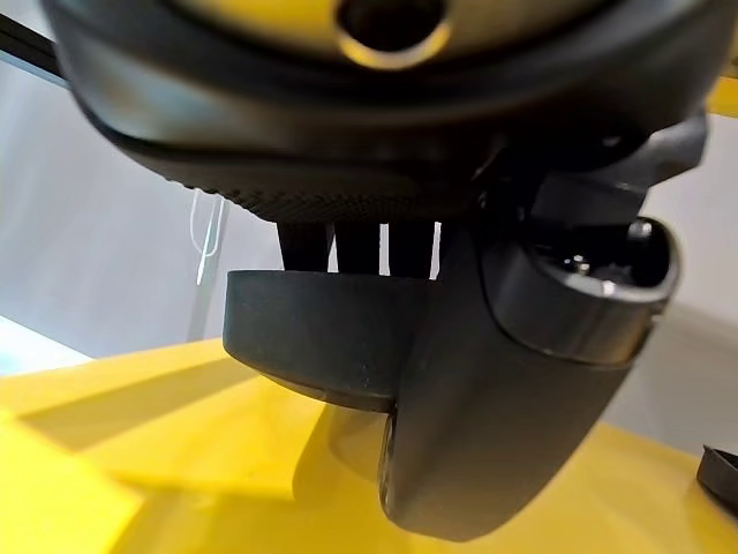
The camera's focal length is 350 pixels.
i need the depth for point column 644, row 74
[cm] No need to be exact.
I'd estimate 4 centimeters.
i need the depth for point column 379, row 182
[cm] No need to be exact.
I'd estimate 6 centimeters.
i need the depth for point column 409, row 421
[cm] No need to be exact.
I'd estimate 9 centimeters.
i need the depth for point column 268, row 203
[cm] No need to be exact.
I'd estimate 8 centimeters.
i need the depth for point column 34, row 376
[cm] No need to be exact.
I'd estimate 16 centimeters.
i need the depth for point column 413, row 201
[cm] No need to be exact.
I'd estimate 7 centimeters.
